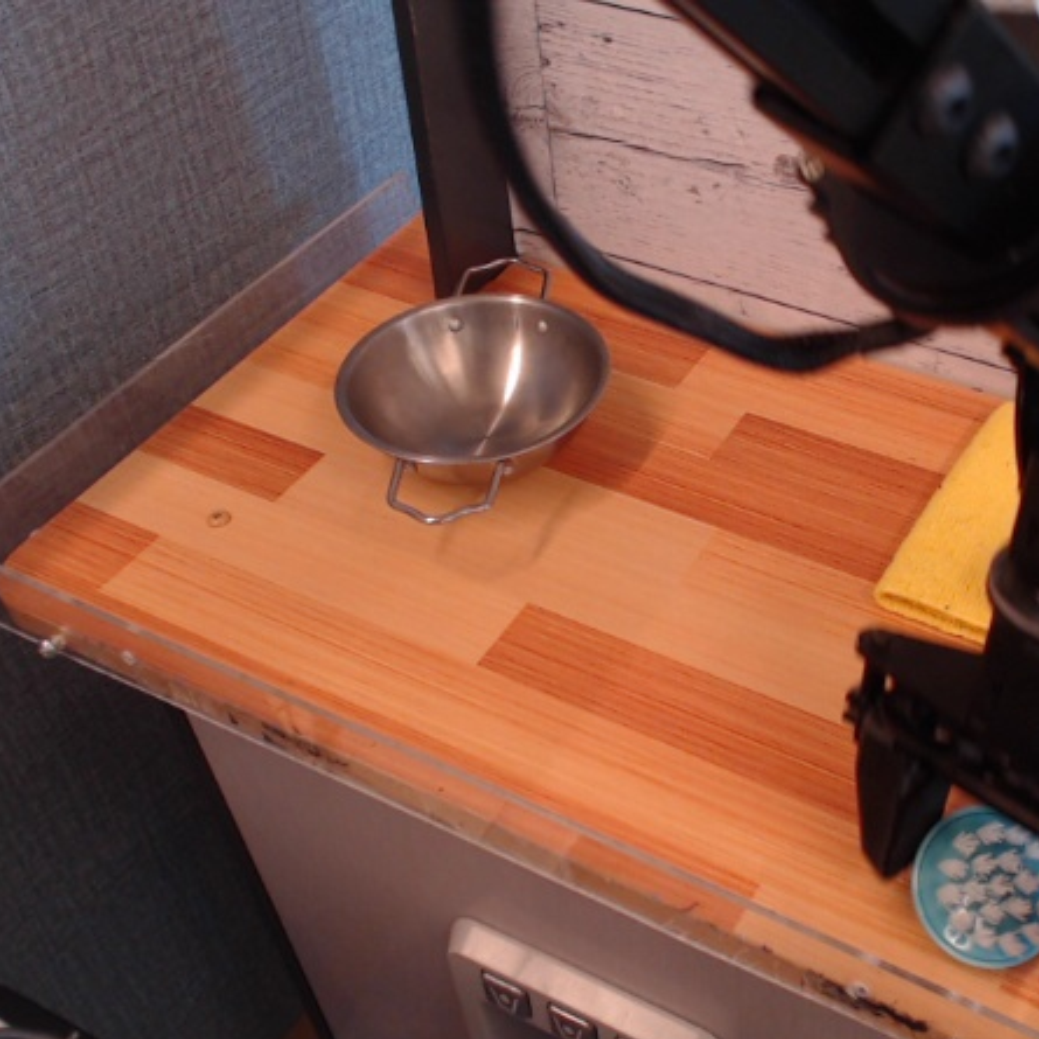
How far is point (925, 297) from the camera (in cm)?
20.8
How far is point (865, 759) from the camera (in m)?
0.362
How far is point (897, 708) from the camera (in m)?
0.358
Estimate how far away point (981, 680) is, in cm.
32.6
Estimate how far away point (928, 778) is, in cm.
36.9
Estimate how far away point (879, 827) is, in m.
0.371
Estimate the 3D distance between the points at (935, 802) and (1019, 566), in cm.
10.0
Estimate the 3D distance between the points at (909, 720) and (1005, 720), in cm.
3.5
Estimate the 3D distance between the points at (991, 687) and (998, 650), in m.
0.011
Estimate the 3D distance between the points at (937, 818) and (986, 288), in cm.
21.9
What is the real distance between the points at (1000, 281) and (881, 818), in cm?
19.5
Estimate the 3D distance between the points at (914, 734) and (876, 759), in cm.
1.1
